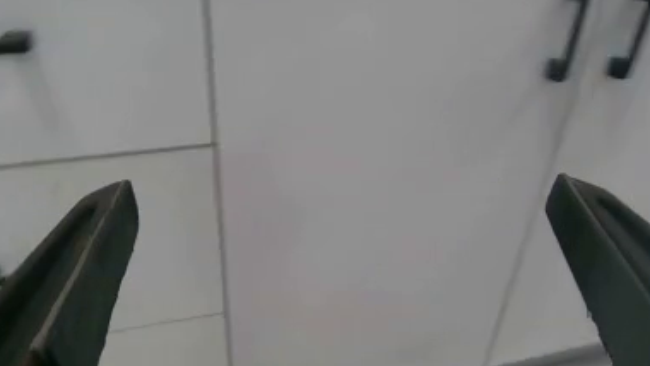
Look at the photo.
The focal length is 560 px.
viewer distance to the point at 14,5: 42.2 cm
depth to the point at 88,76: 46.3 cm
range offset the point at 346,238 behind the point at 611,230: 53.1 cm
